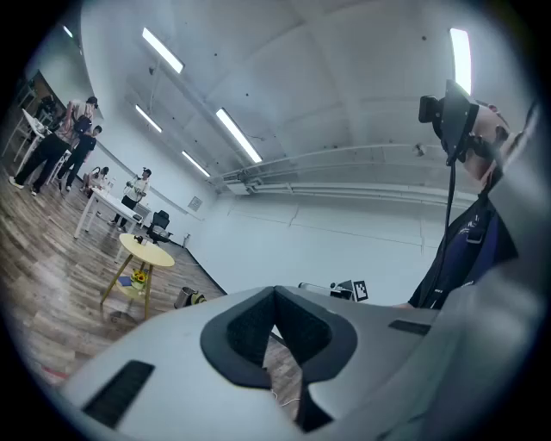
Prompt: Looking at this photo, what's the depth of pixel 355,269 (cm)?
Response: Roughly 207cm.

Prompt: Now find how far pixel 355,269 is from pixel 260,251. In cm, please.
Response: Roughly 224cm.

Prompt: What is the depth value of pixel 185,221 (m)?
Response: Roughly 5.51m.

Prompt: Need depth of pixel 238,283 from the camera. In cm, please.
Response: Roughly 314cm.

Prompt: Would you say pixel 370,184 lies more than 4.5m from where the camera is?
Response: No.

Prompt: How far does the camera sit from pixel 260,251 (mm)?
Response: Roughly 3329mm.

